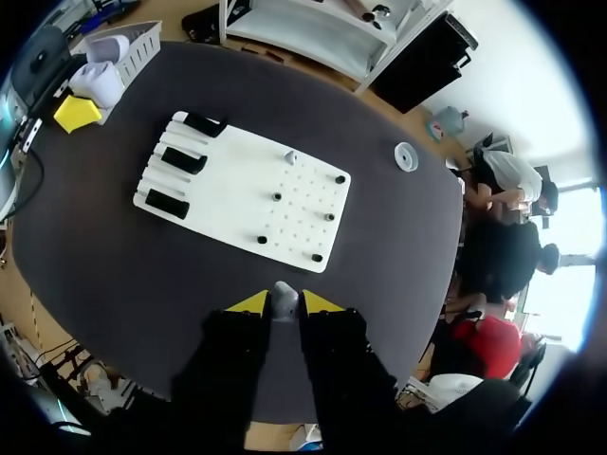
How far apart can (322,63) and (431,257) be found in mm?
1381

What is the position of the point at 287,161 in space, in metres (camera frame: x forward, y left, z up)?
(0.252, 0.005, 0.077)

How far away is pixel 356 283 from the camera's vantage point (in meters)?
0.300

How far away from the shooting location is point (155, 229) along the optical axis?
0.231 metres

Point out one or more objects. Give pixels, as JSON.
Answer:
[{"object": "pale earbud", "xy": [283, 297]}]

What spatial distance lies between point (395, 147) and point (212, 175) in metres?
0.342

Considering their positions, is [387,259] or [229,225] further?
[387,259]

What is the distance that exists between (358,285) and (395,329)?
0.492 feet

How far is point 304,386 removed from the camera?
26.7 cm

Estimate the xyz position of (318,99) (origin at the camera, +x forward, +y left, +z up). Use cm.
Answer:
(31.0, -4.8, 21.9)

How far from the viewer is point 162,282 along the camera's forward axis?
0.229 m

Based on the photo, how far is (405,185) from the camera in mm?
344

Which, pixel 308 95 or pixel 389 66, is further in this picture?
pixel 389 66

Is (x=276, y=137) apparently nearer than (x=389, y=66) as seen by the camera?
Yes

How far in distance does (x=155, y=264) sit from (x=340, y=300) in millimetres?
282

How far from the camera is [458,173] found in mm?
1468

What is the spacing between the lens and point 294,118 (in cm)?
29.5

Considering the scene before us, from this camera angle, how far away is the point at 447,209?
382mm
